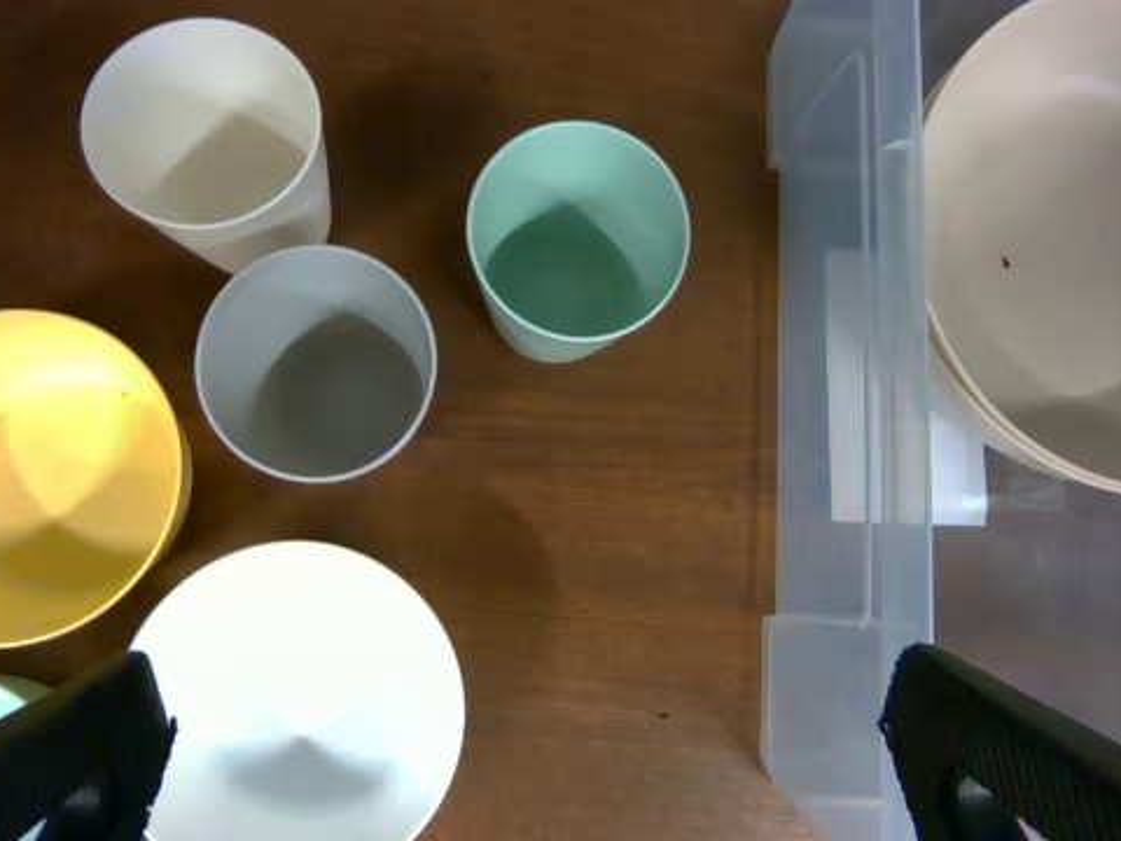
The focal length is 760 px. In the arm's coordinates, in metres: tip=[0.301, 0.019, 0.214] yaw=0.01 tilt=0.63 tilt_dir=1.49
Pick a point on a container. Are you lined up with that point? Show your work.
Container: at (1101, 596)
Spot straight below the gripper: (495, 596)
Error right in the picture ~ 0.271 m
Error up in the picture ~ -0.001 m
Picture right, in the arm's axes = (cos(yaw), sin(yaw)) = (cos(0.01), sin(0.01)) = (1.000, 0.010)
Picture up, in the arm's axes = (-sin(yaw), cos(yaw)) = (-0.010, 1.000)
Move = error right * picture right + error up * picture up = 0.271 * (1.000, 0.010) + (-0.001) * (-0.010, 1.000) = (0.271, 0.002) m
New position = tip + move = (0.301, 0.019) + (0.271, 0.002) = (0.572, 0.021) m
Length of the move = sqrt(0.271**2 + 0.002**2) = 0.271 m
Lined up (within 0.02 m)? 0.271 >= 0.02, so no
